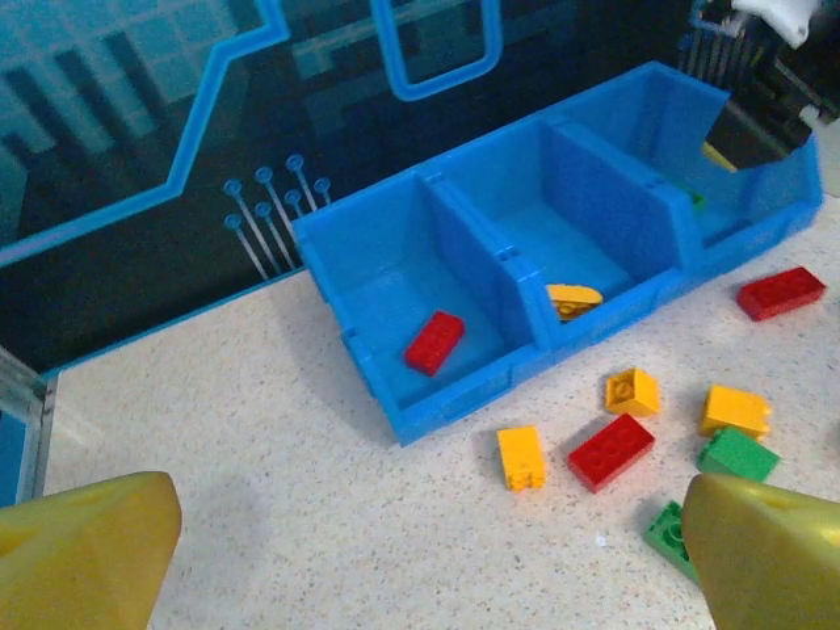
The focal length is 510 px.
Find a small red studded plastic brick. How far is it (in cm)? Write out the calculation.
Position in the image: (608, 453)
Edges: (578, 477), (642, 427)
Size in pixels = √((642 − 578)² + (477 − 427)²) = 81 px
Actual size ≈ 6.7 cm
Distance from the camera = focal length × actual size / size in pixels = 510 × 6.7 / 81 = 42.2 cm
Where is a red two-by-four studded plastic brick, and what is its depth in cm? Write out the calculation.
Position in the image: (439, 337)
Edges: (416, 369), (453, 316)
Size in pixels = √((453 − 416)² + (369 − 316)²) = 65 px
Actual size ≈ 6.5 cm
Distance from the camera = focal length × actual size / size in pixels = 510 × 6.5 / 65 = 51.0 cm
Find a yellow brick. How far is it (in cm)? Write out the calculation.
Position in the image: (523, 462)
Edges: (517, 428), (527, 486)
Size in pixels = √((527 − 517)² + (486 − 428)²) = 59 px
Actual size ≈ 4.6 cm
Distance from the camera = focal length × actual size / size in pixels = 510 × 4.6 / 59 = 39.8 cm
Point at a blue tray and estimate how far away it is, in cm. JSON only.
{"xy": [572, 196], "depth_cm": 56.5}
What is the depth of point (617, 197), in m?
0.497
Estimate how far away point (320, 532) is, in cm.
42.6
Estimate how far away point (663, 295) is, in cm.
46.1
